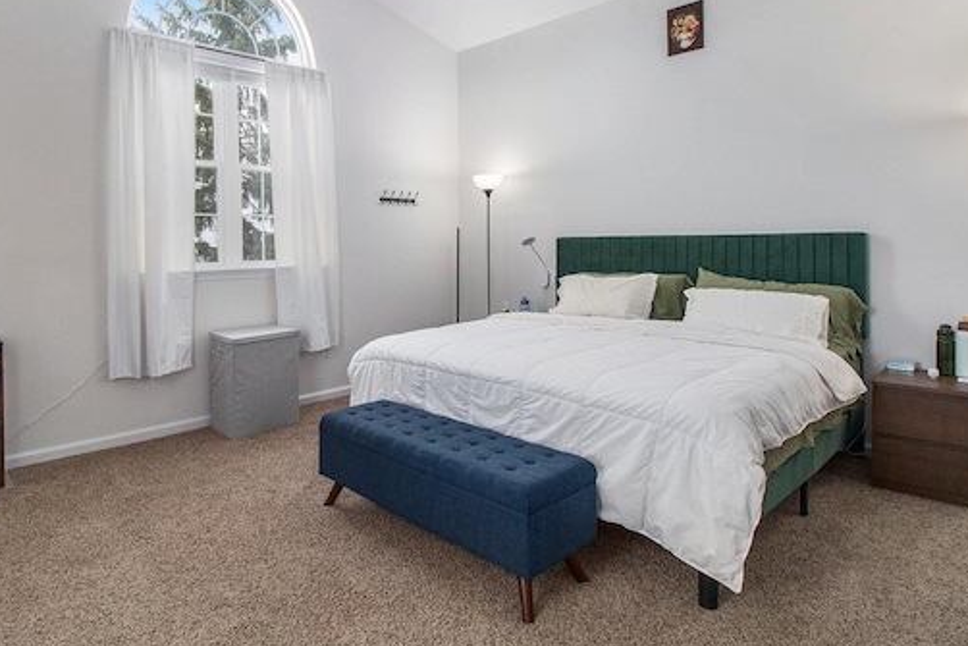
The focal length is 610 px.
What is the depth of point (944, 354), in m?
2.986
